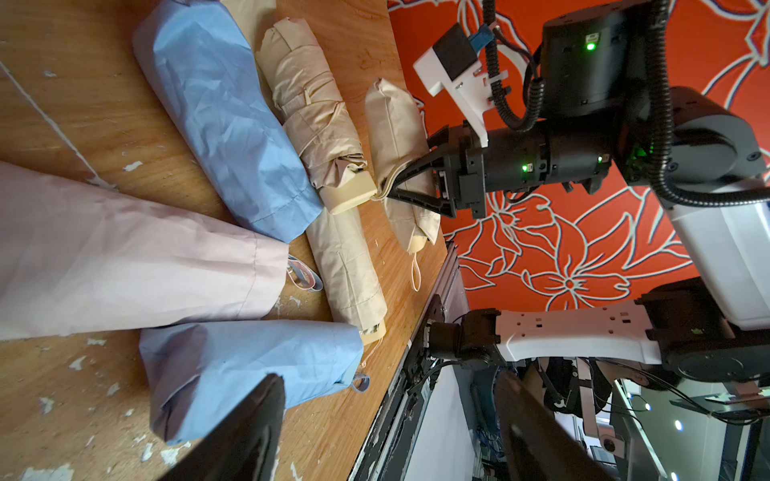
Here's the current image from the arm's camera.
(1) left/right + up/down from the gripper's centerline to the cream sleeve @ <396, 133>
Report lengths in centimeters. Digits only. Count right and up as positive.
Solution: [+1, +5]
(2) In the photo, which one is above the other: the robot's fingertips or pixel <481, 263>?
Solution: pixel <481, 263>
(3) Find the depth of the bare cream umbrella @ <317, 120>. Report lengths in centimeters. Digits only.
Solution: 26
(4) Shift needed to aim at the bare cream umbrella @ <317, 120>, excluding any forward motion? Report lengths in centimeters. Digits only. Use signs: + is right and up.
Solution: [-7, +6]
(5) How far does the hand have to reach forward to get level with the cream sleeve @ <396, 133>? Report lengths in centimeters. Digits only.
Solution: 21
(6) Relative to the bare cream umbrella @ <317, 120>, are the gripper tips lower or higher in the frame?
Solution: lower
